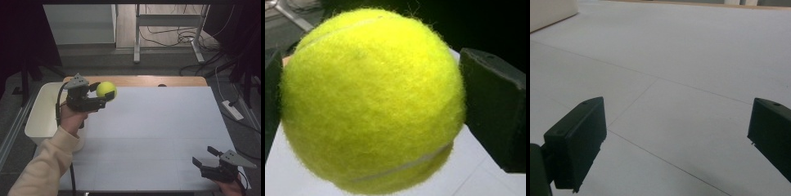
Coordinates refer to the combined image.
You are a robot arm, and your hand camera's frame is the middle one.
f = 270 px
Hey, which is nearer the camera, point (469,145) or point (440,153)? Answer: point (440,153)
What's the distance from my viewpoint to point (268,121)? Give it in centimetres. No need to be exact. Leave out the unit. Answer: 9
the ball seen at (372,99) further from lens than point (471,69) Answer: Nope
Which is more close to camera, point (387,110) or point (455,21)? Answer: point (387,110)
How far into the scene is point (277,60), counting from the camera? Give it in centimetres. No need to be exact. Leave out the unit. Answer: 10
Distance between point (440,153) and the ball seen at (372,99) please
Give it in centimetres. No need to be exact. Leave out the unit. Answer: 4
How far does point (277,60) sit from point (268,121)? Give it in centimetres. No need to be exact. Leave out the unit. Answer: 3
